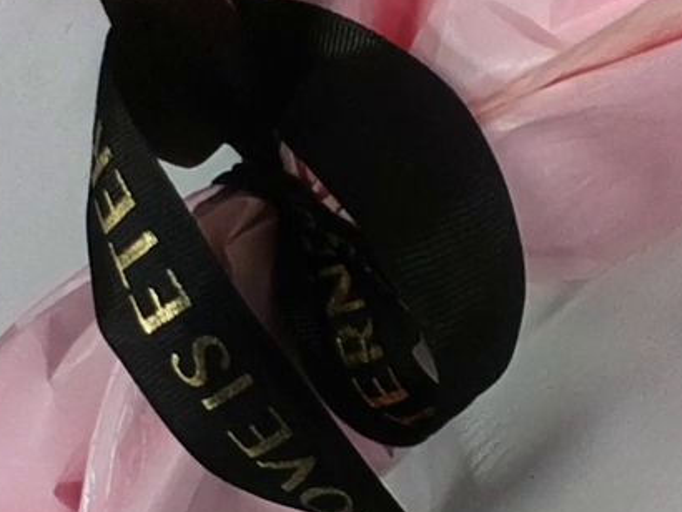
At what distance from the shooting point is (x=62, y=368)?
0.325ft

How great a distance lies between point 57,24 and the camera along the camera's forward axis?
22.1 centimetres

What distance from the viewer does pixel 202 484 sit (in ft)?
0.306

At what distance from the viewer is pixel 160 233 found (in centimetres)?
8.2

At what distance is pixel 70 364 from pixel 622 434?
12.9 centimetres

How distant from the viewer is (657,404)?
127 millimetres

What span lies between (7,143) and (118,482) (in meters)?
0.179

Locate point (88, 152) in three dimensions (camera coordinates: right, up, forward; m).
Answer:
(-0.093, 0.039, 0.196)

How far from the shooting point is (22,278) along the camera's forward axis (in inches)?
7.60

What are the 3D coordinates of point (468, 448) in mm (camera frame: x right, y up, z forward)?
(32, -49, 139)

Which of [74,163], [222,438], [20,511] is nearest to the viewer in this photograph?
[222,438]

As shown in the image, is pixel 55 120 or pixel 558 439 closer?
pixel 558 439

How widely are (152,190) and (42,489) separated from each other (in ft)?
0.246

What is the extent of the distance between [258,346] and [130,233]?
0.026m

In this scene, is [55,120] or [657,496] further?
[55,120]

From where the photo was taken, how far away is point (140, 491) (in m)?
0.091

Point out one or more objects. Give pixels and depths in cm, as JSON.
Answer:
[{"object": "ribbon", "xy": [160, 313], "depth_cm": 8.4}]

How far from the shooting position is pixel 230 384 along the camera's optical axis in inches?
3.35
